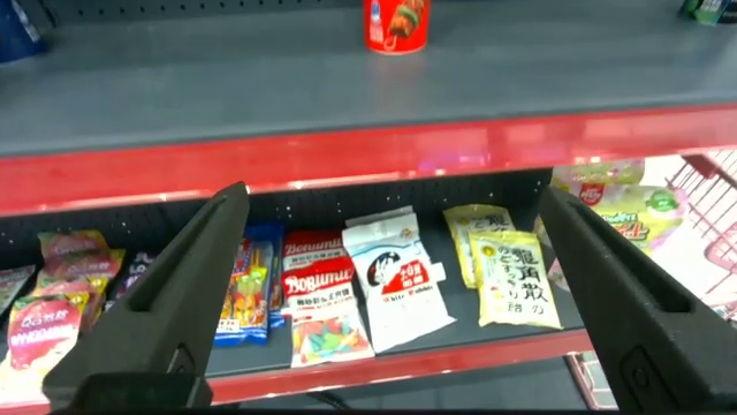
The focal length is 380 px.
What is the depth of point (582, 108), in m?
0.30
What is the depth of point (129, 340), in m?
0.07
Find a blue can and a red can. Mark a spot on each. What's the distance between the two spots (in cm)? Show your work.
Blue can: pixel (21, 42), depth ≈ 39.0 cm
Red can: pixel (385, 23), depth ≈ 37.4 cm
Offset in the image plane ≈ 37.5 cm
Depth offset = 39.0 - 37.4 = 1.6 cm
Total distance = √(offset in the image plane² + depth offset²) = √(37.5² + 1.6²) = 37.5 cm
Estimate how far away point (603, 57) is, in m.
0.38
